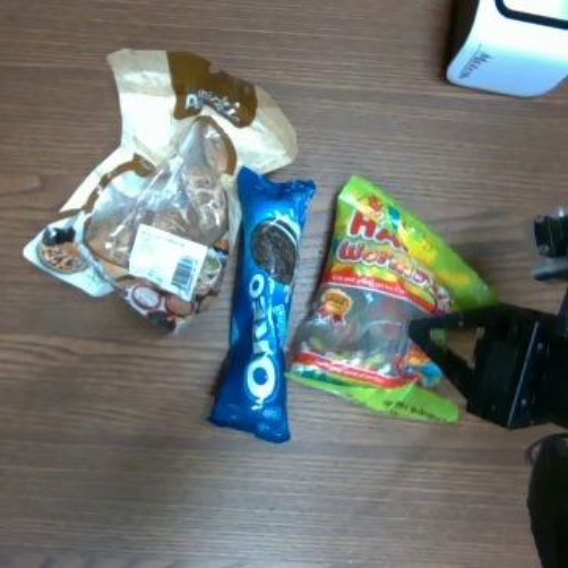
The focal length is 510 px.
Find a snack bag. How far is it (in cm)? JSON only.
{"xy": [396, 278], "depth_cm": 37.7}
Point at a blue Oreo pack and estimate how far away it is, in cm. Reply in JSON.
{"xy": [248, 409], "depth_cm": 36.0}
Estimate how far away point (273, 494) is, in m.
0.394
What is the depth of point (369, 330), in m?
0.378
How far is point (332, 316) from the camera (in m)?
0.380
